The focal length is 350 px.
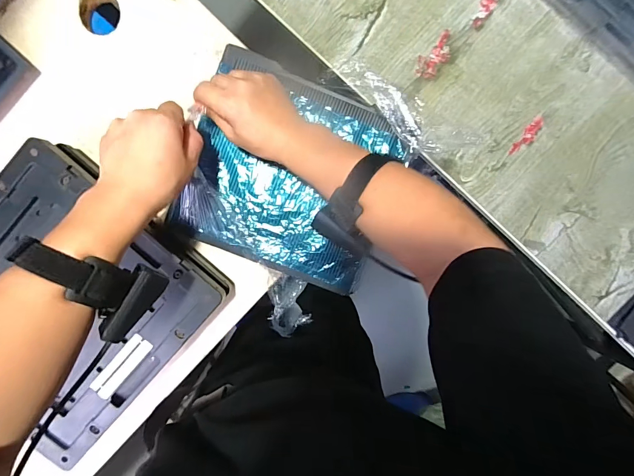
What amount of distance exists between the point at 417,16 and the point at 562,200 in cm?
34.2

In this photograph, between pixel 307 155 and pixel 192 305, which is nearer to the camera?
pixel 307 155

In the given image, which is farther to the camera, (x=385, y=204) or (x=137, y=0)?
(x=137, y=0)

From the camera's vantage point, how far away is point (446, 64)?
0.505 meters

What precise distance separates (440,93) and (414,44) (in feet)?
0.256

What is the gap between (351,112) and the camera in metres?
0.421

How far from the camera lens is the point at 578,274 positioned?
535 millimetres

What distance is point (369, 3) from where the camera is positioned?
19.59 inches

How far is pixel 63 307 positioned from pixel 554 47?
0.661 meters

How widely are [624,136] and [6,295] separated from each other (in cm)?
74.0

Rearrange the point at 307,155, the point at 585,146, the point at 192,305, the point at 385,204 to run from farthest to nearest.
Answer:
the point at 585,146 > the point at 192,305 > the point at 307,155 > the point at 385,204

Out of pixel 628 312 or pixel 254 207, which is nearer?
pixel 254 207

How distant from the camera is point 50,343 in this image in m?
0.244

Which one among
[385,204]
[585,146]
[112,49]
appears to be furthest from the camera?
[585,146]

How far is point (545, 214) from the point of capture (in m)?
0.523

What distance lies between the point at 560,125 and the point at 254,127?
45.2 cm

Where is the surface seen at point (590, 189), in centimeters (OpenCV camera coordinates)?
(40.7, -7.3, 52.0)

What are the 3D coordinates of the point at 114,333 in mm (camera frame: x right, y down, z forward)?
(-173, 82, 300)

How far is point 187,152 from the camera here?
12.93 inches

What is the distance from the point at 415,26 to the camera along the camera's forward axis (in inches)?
19.64

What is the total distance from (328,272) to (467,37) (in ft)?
1.281

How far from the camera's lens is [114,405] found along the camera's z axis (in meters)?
0.414

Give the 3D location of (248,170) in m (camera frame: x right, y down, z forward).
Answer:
(-0.082, -0.082, 0.423)
